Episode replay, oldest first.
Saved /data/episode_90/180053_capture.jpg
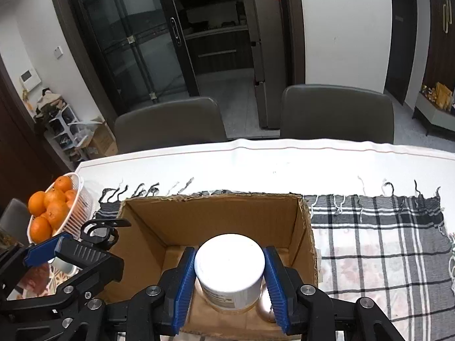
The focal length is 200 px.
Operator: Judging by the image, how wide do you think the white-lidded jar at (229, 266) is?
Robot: A gripper closing on the white-lidded jar at (229, 266) needs an opening of about 4cm.
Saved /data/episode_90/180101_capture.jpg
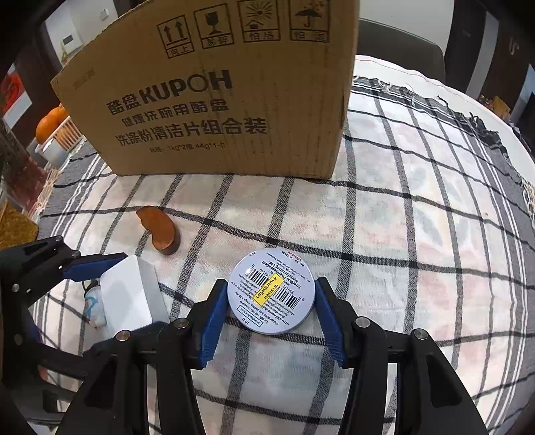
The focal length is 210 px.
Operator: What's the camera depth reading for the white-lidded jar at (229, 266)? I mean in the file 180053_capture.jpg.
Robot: Measured from the camera, the white-lidded jar at (229, 266) is 11cm away.
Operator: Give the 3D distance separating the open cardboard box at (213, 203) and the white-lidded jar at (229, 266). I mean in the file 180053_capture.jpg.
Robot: The open cardboard box at (213, 203) and the white-lidded jar at (229, 266) sit about 14cm from each other.
